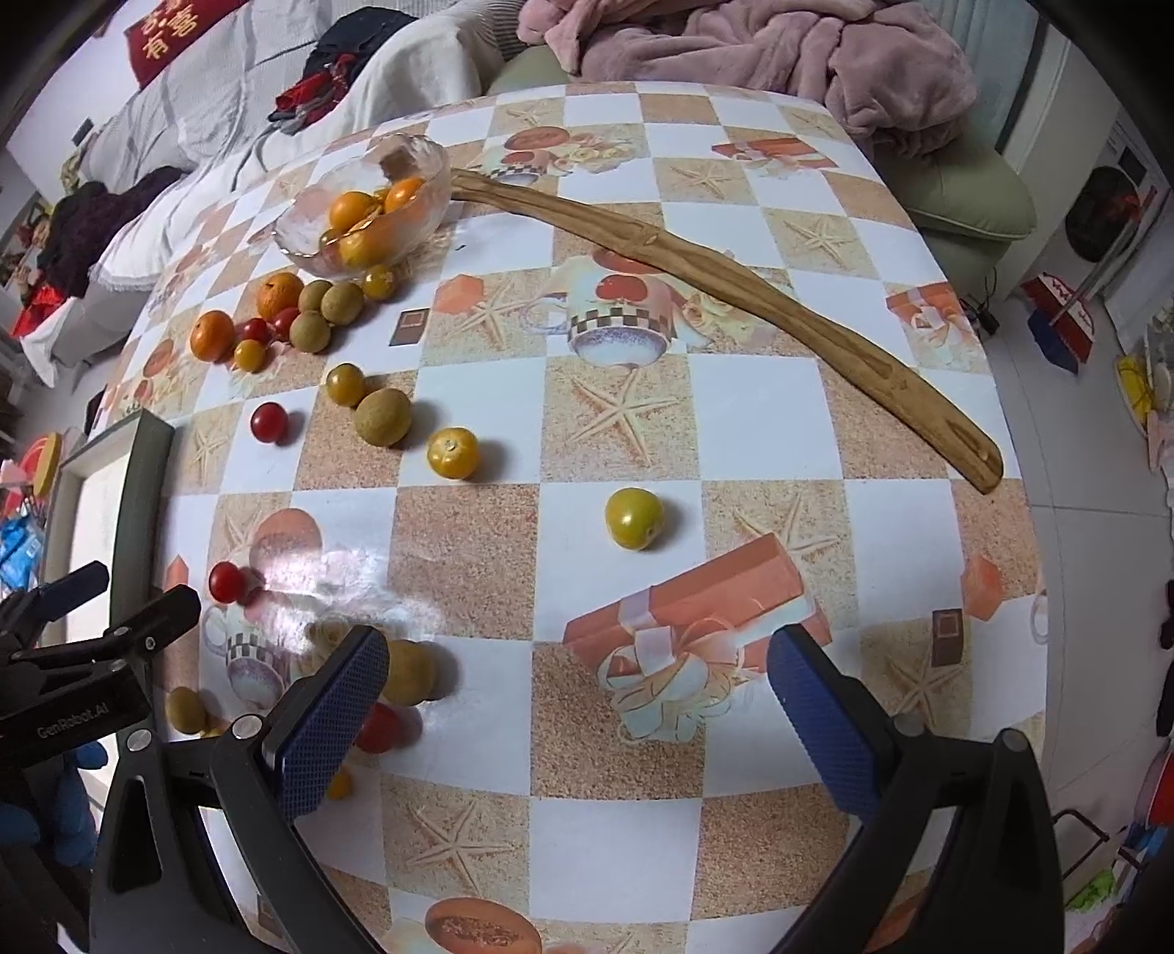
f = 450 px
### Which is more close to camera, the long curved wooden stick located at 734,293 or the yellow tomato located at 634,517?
the yellow tomato

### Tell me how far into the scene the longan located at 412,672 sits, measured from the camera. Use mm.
It's 151 millimeters away.

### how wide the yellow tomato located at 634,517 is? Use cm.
Around 2.2 centimeters, I'd say.

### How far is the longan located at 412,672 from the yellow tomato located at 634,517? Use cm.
That's roughly 10.0 centimeters.

